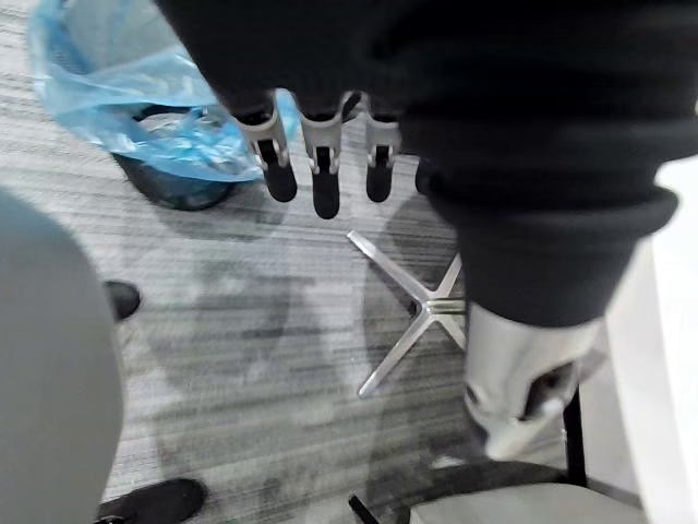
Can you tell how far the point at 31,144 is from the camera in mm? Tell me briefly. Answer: The range from the camera to the point at 31,144 is 470 mm.
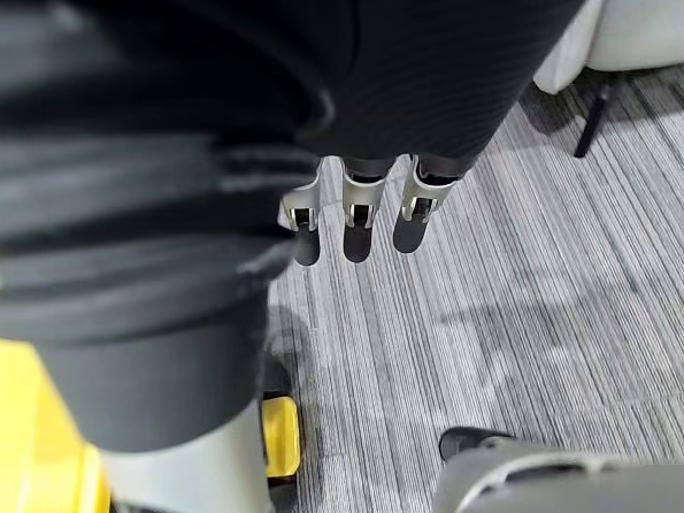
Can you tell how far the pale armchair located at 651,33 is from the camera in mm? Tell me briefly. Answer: The range from the camera to the pale armchair located at 651,33 is 384 mm.
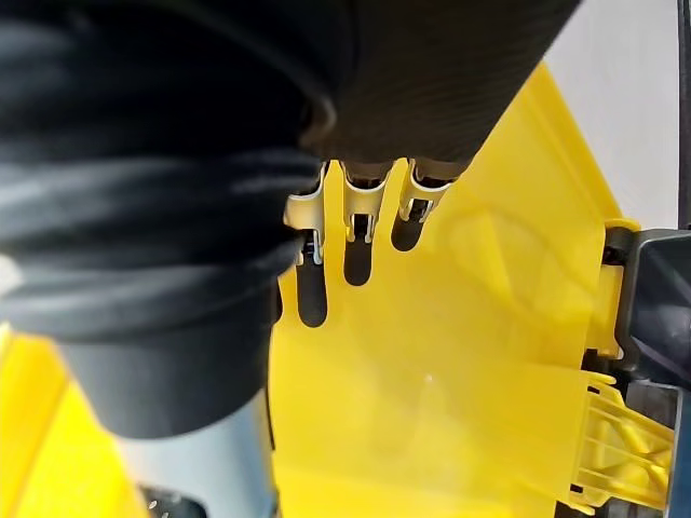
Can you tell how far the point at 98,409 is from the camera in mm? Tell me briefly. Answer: The range from the camera to the point at 98,409 is 53 mm.
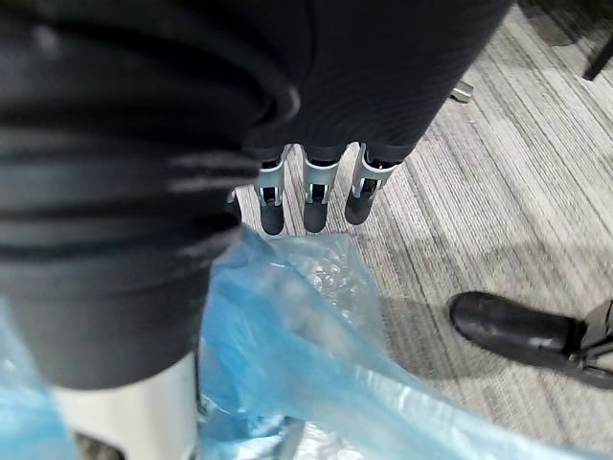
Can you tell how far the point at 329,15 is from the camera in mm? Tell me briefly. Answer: The range from the camera to the point at 329,15 is 42 mm.
